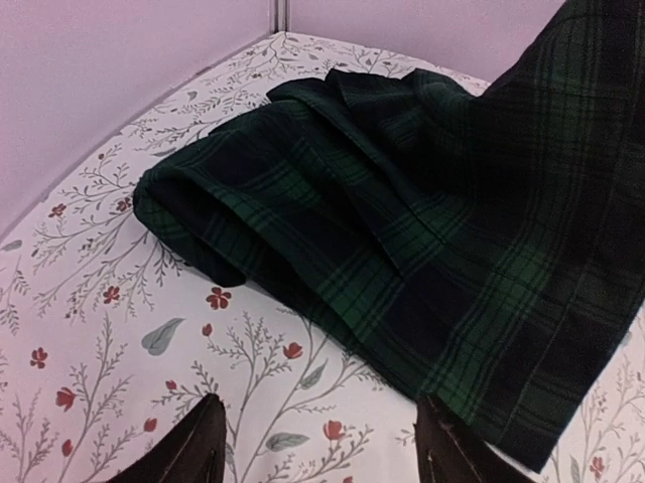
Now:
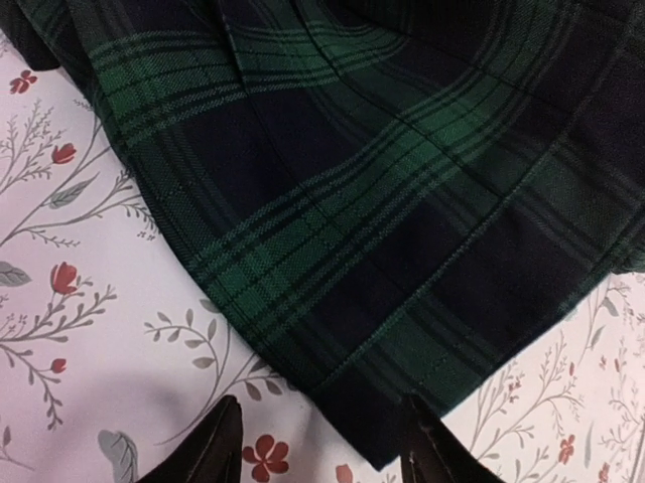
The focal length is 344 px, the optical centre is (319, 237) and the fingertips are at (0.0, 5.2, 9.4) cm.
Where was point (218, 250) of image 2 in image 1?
[428, 384]
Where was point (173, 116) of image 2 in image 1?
[378, 315]
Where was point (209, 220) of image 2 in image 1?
[417, 369]
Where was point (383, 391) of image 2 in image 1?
[530, 427]
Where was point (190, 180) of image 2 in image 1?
[399, 349]
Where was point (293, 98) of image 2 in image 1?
[427, 272]
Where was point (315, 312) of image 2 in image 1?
[486, 399]
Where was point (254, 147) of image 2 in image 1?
[423, 318]
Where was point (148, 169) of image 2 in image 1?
[377, 352]
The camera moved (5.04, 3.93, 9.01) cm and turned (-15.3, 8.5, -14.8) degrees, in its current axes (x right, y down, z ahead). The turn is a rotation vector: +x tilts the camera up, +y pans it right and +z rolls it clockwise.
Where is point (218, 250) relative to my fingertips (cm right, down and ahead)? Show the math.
Same point in image 1: (428, 384)
Lens distortion: too large to triangulate
Estimated depth ≈ 11.2 cm
Right of the camera = (x − centre x) × depth / focal length = (218 − 319) × 11.2 / 344 = -3.3 cm
Down from the camera = (y − centre y) × depth / focal length = (250 − 237) × 11.2 / 344 = 0.4 cm
Offset = (right, down, depth) − fingertips = (-3.3, 0.4, 11.2) − (0.0, 5.2, 9.4) = (-3.3, -4.8, 1.8) cm
Would closing now pinch that exact spot? no
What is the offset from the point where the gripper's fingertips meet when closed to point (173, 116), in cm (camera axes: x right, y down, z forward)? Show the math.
Same point in image 1: (378, 315)
Lens distortion: too large to triangulate
Estimated depth ≈ 11.0 cm
Right of the camera ≈ -5.2 cm
Down from the camera ≈ -4.3 cm
Offset = (right, down, depth) − fingertips = (-5.2, -4.3, 11.0) − (0.0, 5.2, 9.4) = (-5.2, -9.5, 1.6) cm
Would closing now pinch that exact spot? no
